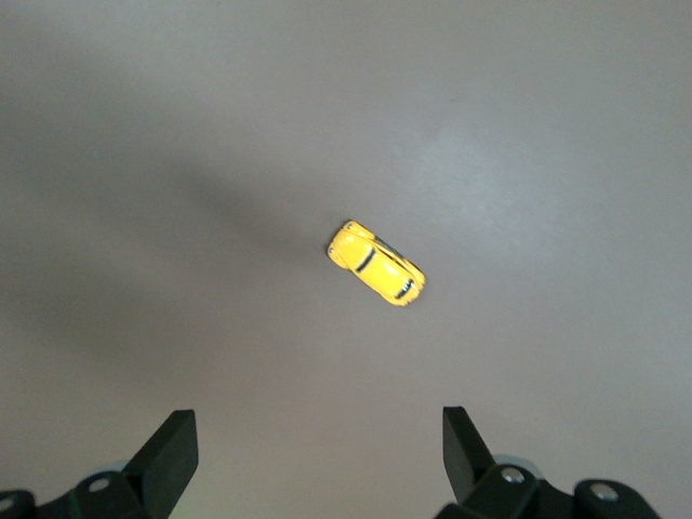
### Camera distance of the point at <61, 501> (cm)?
10.4 cm

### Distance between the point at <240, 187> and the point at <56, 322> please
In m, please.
0.263 m

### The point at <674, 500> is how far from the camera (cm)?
48.0 cm

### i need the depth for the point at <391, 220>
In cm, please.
42.7 cm

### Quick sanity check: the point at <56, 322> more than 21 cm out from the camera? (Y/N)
Y

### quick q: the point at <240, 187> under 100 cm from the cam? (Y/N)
Y

